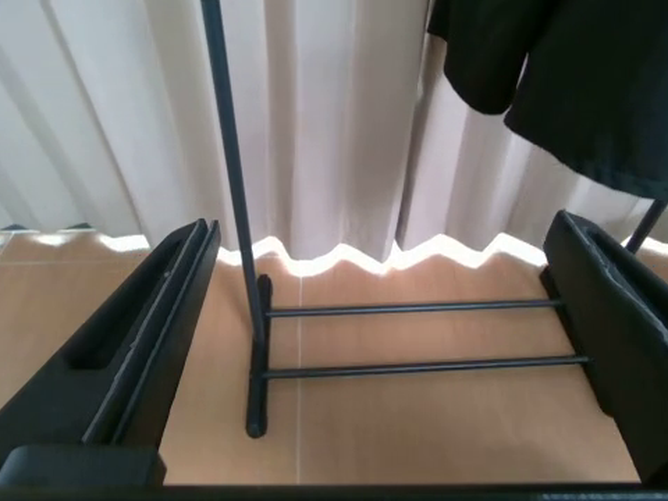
Of point (x=508, y=173) and point (x=554, y=443), the one sitting further away is point (x=508, y=173).
Measured from the camera, point (x=276, y=81) is 907 millimetres away.
In this image, the depth of point (x=163, y=96) is roughly 929 millimetres.
By my estimate, point (x=388, y=365) is 1026 millimetres from the camera.
